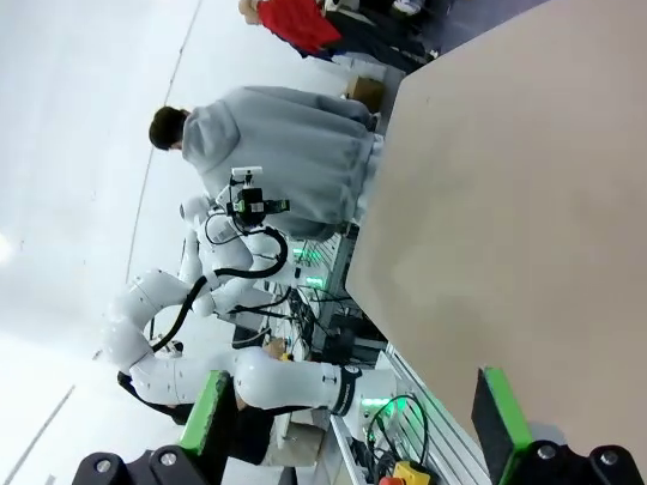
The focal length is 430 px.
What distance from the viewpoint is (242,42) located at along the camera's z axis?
13.440ft

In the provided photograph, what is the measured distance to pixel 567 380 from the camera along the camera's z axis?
1.146 ft

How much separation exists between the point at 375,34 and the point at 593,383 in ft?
11.064

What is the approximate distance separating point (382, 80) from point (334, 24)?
4.656 ft

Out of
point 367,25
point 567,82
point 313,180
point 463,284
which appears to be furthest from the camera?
point 367,25

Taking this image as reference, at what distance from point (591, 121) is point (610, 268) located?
16.9 centimetres

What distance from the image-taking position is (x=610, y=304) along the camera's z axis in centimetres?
32.1

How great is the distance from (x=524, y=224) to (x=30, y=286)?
5080mm

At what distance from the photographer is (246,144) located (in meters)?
1.626

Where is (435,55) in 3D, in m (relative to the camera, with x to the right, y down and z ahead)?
(0.916, -1.559, 3.298)

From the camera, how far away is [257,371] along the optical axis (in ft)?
3.049

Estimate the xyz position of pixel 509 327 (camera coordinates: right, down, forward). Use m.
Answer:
(0.214, 0.097, 0.461)

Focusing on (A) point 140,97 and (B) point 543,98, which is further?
(A) point 140,97

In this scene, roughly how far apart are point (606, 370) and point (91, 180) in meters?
4.649

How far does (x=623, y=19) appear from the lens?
34.8 cm

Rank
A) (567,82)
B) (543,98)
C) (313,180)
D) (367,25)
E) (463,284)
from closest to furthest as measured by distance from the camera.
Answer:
(567,82) → (543,98) → (463,284) → (313,180) → (367,25)

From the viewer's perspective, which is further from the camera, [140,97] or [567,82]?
[140,97]

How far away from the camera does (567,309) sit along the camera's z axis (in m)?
0.375

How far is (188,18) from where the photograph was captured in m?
3.907

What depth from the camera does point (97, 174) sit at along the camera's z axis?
404.8 centimetres

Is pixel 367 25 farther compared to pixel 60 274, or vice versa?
pixel 60 274

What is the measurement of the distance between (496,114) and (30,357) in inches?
170.34

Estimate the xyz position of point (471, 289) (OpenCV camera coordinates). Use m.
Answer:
(0.201, 0.063, 0.565)
